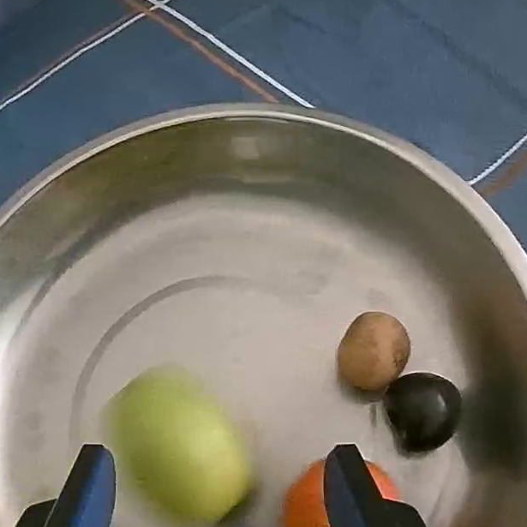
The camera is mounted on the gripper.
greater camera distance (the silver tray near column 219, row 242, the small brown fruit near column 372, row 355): the silver tray
